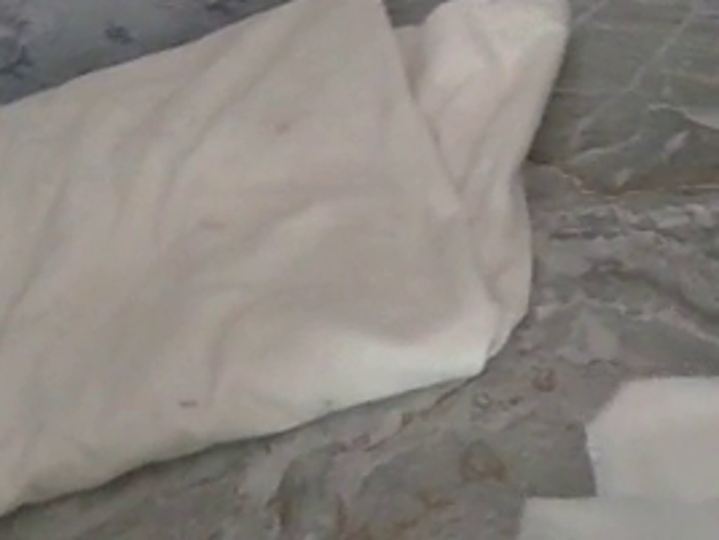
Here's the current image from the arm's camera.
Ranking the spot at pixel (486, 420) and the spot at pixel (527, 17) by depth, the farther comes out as the spot at pixel (527, 17).
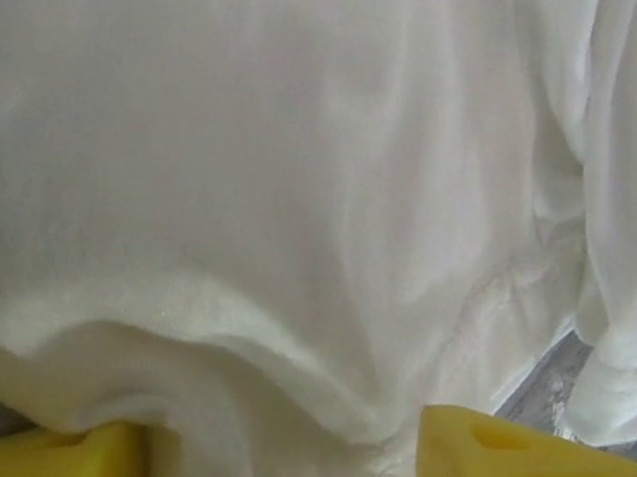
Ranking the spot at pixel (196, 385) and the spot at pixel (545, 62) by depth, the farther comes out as the spot at pixel (545, 62).
